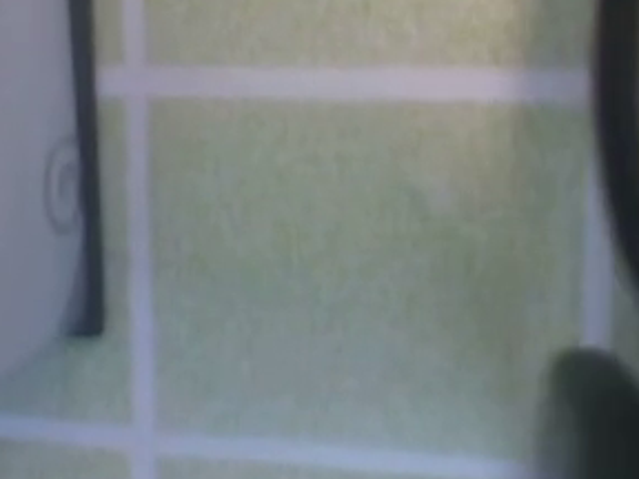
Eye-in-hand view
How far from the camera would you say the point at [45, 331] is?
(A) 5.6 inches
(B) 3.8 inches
(A) 5.6 inches
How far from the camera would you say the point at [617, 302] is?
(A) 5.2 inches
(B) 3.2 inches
(A) 5.2 inches
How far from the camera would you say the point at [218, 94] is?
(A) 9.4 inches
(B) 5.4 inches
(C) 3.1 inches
(B) 5.4 inches
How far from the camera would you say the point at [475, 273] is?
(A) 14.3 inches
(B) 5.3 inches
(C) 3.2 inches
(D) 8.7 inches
(B) 5.3 inches
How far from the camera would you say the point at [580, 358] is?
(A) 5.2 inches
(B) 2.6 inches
(A) 5.2 inches
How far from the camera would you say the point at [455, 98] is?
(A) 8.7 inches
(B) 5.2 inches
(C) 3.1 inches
(B) 5.2 inches
